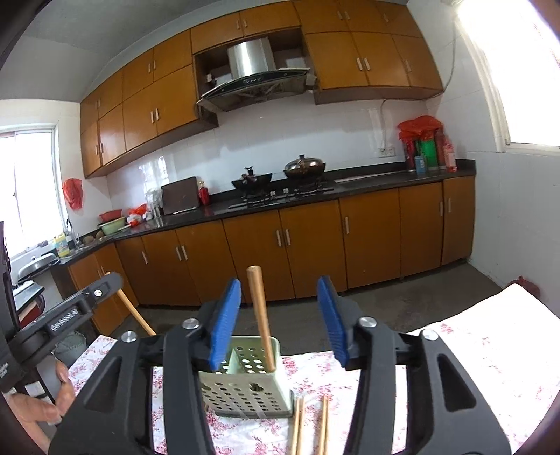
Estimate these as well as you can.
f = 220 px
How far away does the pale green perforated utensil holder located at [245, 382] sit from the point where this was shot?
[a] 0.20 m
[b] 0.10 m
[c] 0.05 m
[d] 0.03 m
a

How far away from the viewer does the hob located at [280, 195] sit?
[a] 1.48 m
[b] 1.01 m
a

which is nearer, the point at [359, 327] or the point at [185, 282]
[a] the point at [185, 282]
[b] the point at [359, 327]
b

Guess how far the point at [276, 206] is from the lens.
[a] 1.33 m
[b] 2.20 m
a

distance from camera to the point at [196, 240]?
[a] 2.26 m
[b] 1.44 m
b

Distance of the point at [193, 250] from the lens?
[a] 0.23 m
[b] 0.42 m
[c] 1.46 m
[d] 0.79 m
c

